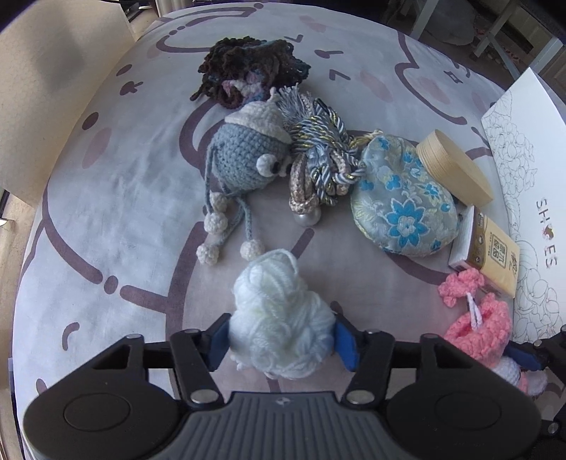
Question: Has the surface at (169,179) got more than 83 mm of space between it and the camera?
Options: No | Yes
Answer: Yes

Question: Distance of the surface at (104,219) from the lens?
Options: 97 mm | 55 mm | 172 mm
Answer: 172 mm

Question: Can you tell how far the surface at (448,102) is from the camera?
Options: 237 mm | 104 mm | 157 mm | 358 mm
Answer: 237 mm

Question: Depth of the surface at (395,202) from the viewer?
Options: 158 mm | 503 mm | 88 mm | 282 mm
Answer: 158 mm

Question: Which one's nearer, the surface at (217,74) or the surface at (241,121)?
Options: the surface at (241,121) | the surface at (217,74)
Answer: the surface at (241,121)

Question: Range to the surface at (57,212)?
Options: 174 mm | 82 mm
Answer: 174 mm

